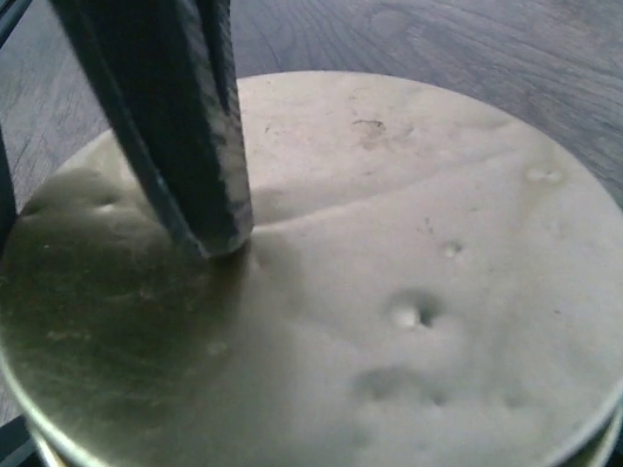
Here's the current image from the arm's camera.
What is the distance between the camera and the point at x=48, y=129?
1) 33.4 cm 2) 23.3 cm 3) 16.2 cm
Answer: 2
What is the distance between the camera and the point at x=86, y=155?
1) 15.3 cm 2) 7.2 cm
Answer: 2
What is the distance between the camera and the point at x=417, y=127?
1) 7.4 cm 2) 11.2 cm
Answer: 1
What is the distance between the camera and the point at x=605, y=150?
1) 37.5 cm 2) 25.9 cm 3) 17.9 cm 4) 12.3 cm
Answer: 3
